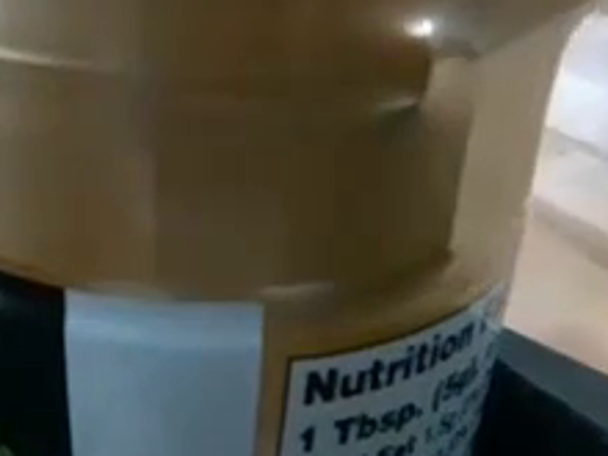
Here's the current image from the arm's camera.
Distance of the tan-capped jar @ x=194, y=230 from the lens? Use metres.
The depth is 0.059 metres.

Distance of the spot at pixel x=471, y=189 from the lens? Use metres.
The depth is 0.067 metres.

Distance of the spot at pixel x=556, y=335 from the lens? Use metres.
The depth is 0.314 metres.

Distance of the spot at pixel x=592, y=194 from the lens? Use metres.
The depth is 0.380 metres.

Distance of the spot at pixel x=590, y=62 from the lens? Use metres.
The depth is 0.475 metres.

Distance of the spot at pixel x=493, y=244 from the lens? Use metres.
The depth is 0.073 metres.

